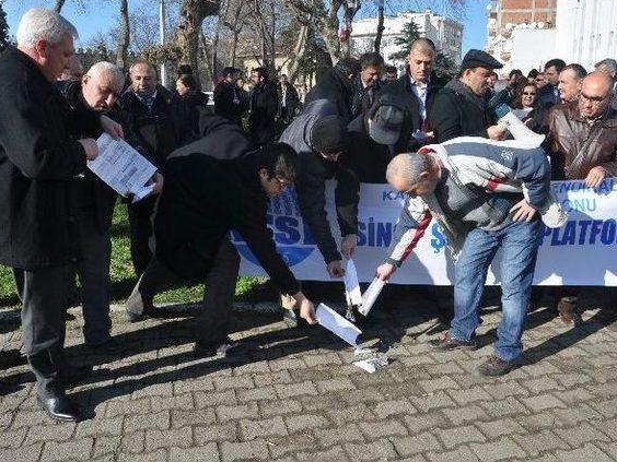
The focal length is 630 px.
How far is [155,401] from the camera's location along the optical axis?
361 cm

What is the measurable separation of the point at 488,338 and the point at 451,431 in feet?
4.66

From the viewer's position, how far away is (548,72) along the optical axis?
813cm

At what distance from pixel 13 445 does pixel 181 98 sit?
3131mm

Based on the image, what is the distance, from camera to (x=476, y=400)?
361 cm

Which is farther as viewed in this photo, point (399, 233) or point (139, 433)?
point (399, 233)

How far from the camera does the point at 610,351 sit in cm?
428

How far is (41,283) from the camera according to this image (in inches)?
129

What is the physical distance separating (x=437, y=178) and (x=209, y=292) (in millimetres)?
1625

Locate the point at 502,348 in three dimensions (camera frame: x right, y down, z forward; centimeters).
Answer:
(124, 76, 401)

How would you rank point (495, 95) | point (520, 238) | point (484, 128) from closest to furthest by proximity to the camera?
1. point (520, 238)
2. point (484, 128)
3. point (495, 95)

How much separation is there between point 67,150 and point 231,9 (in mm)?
37753

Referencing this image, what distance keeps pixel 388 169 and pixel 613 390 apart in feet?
6.14

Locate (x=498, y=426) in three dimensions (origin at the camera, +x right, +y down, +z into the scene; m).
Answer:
(1.00, 1.03, 3.32)

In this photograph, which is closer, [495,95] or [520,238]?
[520,238]

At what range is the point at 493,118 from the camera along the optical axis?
199 inches

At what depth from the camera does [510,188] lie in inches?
147

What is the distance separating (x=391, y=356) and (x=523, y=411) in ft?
3.25

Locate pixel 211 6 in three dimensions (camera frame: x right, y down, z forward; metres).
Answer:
(-2.08, -4.85, 13.64)

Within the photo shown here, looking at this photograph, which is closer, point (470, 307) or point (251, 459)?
point (251, 459)

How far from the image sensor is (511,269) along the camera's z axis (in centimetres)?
392

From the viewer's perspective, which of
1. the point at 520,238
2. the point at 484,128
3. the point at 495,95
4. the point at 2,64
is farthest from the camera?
the point at 495,95

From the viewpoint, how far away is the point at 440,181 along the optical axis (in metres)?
3.71
